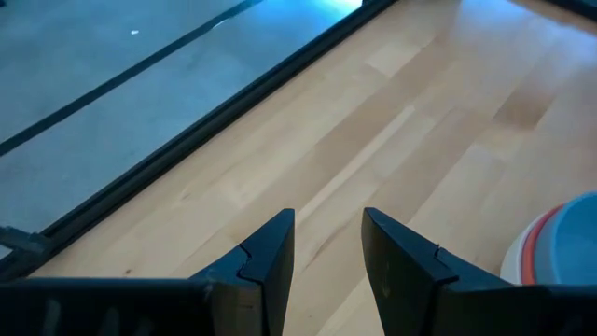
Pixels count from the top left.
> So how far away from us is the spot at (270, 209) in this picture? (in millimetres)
Roughly 334 mm.
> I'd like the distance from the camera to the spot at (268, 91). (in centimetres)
Roughly 41.2 cm.
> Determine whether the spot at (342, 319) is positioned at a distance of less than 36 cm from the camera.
Yep.
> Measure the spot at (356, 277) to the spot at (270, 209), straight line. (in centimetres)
Roughly 11.5 cm.
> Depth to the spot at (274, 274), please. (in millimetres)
Roughly 70 mm.
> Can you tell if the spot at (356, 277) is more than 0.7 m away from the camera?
Nope.
